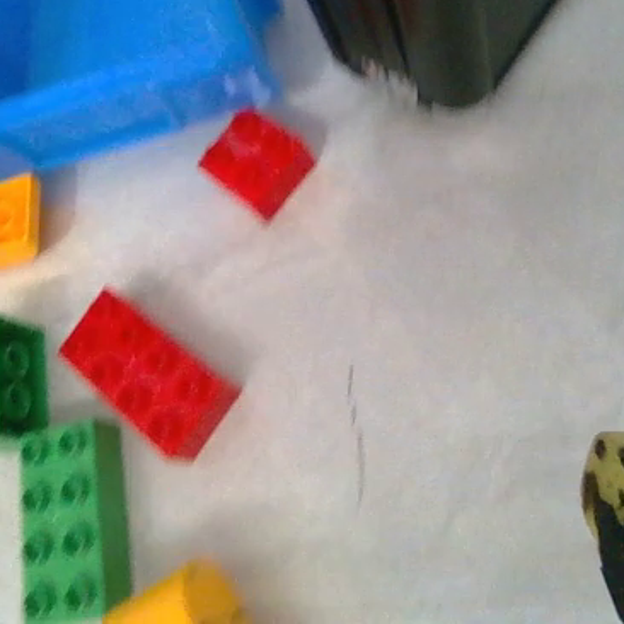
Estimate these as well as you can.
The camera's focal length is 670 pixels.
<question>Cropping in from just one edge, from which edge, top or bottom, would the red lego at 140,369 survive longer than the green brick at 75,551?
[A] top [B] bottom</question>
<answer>B</answer>
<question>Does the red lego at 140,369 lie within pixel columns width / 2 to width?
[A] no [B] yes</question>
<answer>A</answer>
